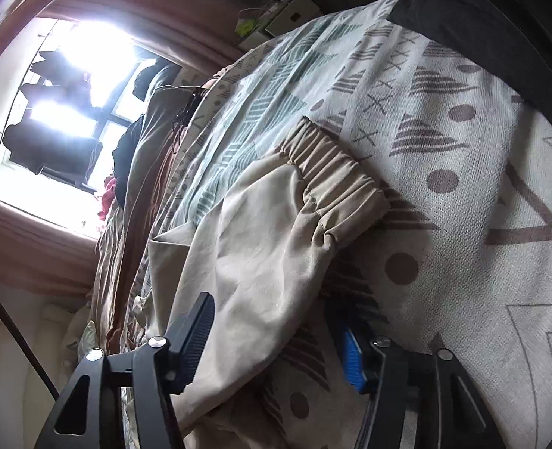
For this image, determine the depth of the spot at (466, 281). Looks like 6.4 cm.
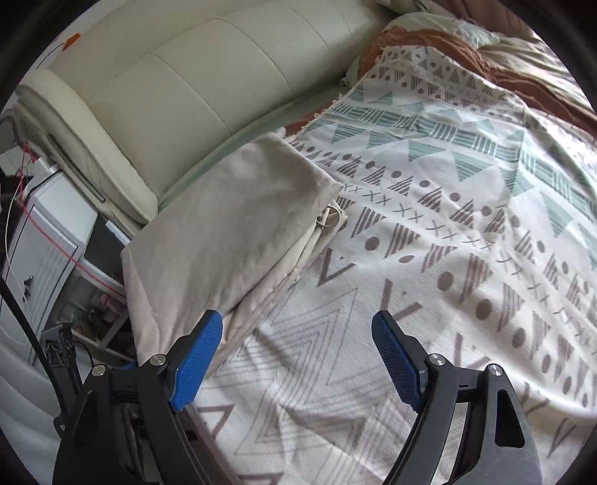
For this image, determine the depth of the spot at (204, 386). Looks like 24.1 cm.
